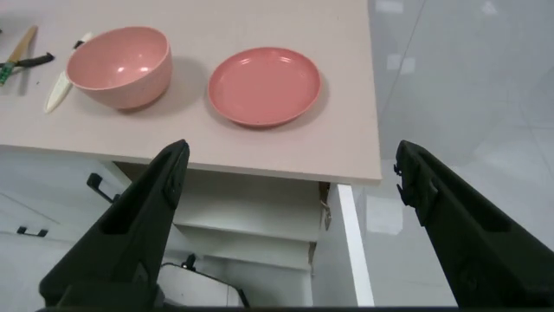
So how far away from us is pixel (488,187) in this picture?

Roughly 43.8 inches.

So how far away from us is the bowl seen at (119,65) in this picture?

Roughly 17.9 inches.

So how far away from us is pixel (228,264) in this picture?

Roughly 40.4 inches.

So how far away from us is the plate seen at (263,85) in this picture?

Roughly 17.3 inches.

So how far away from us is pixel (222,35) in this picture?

Roughly 20.7 inches.

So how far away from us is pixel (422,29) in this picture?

Roughly 30.6 inches.

